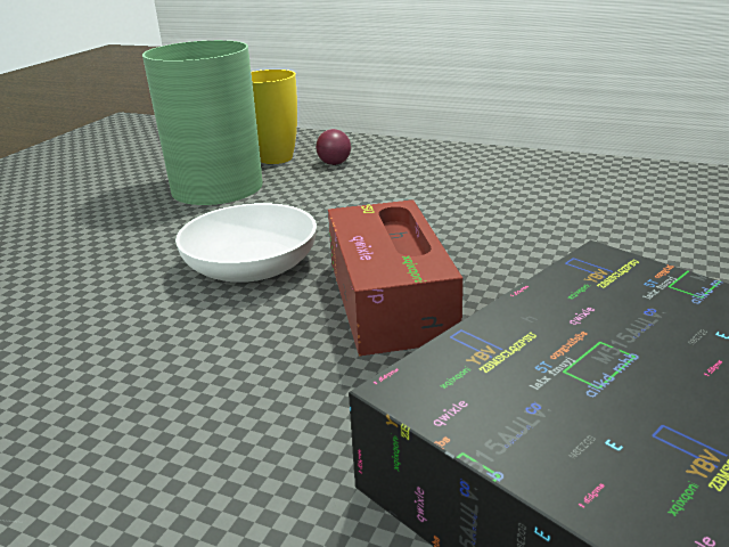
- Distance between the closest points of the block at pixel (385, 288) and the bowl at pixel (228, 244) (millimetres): 12 millimetres
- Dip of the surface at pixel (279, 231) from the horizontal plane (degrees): 41°
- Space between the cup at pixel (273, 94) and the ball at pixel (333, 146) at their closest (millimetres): 29 millimetres
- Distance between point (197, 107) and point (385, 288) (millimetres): 318 millimetres
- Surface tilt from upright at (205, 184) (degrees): 1°
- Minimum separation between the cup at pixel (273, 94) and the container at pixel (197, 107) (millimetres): 20 millimetres
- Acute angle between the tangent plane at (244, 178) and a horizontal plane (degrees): 89°
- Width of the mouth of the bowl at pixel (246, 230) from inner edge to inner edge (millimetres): 108 millimetres
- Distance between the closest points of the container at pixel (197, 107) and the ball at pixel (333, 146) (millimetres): 68 millimetres
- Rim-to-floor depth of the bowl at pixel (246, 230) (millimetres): 27 millimetres
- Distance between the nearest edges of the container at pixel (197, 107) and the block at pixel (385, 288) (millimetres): 179 millimetres
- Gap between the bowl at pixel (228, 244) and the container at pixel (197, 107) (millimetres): 85 millimetres
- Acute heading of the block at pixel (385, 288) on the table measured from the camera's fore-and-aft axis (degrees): 9°
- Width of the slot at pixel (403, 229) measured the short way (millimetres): 25 millimetres
